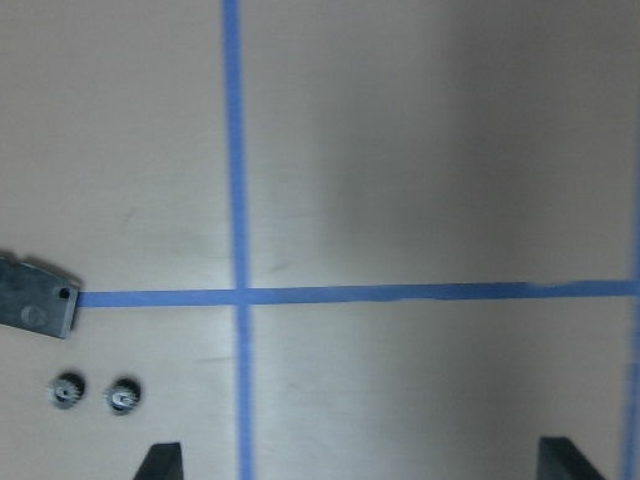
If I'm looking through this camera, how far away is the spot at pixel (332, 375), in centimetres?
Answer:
35.9
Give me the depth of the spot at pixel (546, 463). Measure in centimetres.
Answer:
13.9
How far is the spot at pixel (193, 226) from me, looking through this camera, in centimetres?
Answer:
35.0
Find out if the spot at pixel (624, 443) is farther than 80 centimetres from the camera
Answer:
no
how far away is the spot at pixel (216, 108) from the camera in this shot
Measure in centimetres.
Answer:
34.0
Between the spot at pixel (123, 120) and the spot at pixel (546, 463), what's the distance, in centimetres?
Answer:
29.3
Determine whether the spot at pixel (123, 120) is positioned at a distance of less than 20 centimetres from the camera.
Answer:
no
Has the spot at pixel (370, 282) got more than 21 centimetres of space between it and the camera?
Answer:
yes
